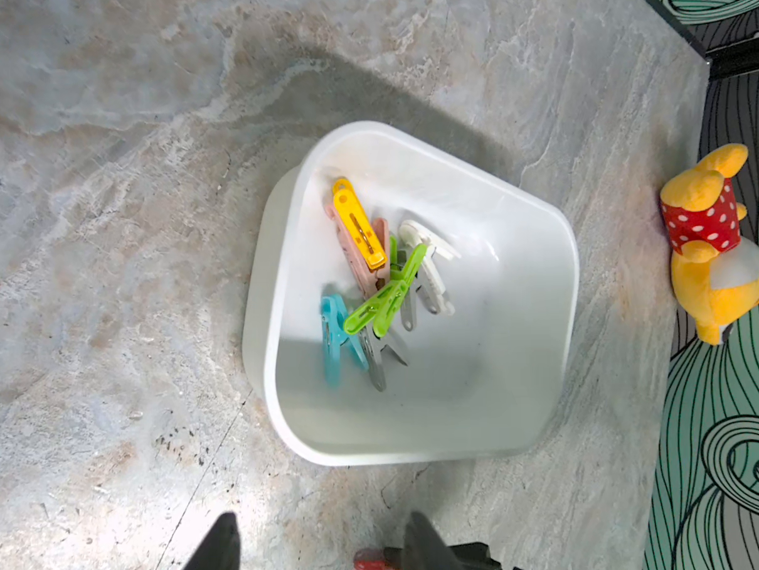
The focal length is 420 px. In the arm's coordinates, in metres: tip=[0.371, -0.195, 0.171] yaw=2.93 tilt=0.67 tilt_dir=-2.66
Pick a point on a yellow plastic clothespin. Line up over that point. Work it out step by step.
Yellow plastic clothespin: pixel (344, 198)
Going straight down, the gripper lands at: (171, 371)
Error right in the image ≈ 0.098 m
Error up in the image ≈ 0.092 m
Image right, in the arm's axes = (cos(yaw), sin(yaw)) = (cos(2.93), sin(2.93)) = (-0.978, 0.210)
Image up, in the arm's axes = (-sin(yaw), cos(yaw)) = (-0.210, -0.978)
Move = error right * image right + error up * image up = 0.098 * (-0.978, 0.210) + 0.092 * (-0.210, -0.978) = (-0.115, -0.069) m
New position = tip + move = (0.371, -0.195) + (-0.115, -0.069) = (0.256, -0.264) m
Distance to move = sqrt((-0.115)^2 + (-0.069)^2) = 0.134 m
Lined up before the move (within 0.02 m)? 0.134 >= 0.02, so no
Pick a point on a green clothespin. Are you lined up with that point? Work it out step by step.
Green clothespin: pixel (377, 311)
Going straight down, the gripper lands at: (171, 371)
Error right in the image ≈ 0.128 m
Error up in the image ≈ 0.025 m
Image right, in the arm's axes = (cos(yaw), sin(yaw)) = (cos(2.93), sin(2.93)) = (-0.978, 0.210)
Image up, in the arm's axes = (-sin(yaw), cos(yaw)) = (-0.210, -0.978)
Move = error right * image right + error up * image up = 0.128 * (-0.978, 0.210) + 0.025 * (-0.210, -0.978) = (-0.130, 0.002) m
New position = tip + move = (0.371, -0.195) + (-0.130, 0.002) = (0.241, -0.193) m
Distance to move = sqrt((-0.130)^2 + 0.002^2) = 0.130 m
Lined up (within 0.02 m)? 0.130 >= 0.02, so no
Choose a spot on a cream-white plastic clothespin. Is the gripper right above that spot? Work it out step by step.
Cream-white plastic clothespin: pixel (415, 235)
Going straight down, the gripper lands at: (171, 371)
Error right in the image ≈ 0.166 m
Error up in the image ≈ 0.073 m
Image right, in the arm's axes = (cos(yaw), sin(yaw)) = (cos(2.93), sin(2.93)) = (-0.978, 0.210)
Image up, in the arm's axes = (-sin(yaw), cos(yaw)) = (-0.210, -0.978)
Move = error right * image right + error up * image up = 0.166 * (-0.978, 0.210) + 0.073 * (-0.210, -0.978) = (-0.178, -0.037) m
New position = tip + move = (0.371, -0.195) + (-0.178, -0.037) = (0.193, -0.232) m
Distance to move = sqrt((-0.178)^2 + (-0.037)^2) = 0.182 m
Lined up (within 0.02 m)? 0.182 >= 0.02, so no
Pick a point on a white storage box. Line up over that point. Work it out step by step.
White storage box: pixel (470, 402)
Going straight down, the gripper lands at: (171, 371)
Error right in the image ≈ 0.239 m
Error up in the image ≈ -0.055 m
Image right, in the arm's axes = (cos(yaw), sin(yaw)) = (cos(2.93), sin(2.93)) = (-0.978, 0.210)
Image up, in the arm's axes = (-sin(yaw), cos(yaw)) = (-0.210, -0.978)
Move = error right * image right + error up * image up = 0.239 * (-0.978, 0.210) + (-0.055) * (-0.210, -0.978) = (-0.222, 0.104) m
New position = tip + move = (0.371, -0.195) + (-0.222, 0.104) = (0.149, -0.091) m
Distance to move = sqrt((-0.222)^2 + 0.104^2) = 0.245 m
Lined up before the move (within 0.02 m)? 0.245 >= 0.02, so no
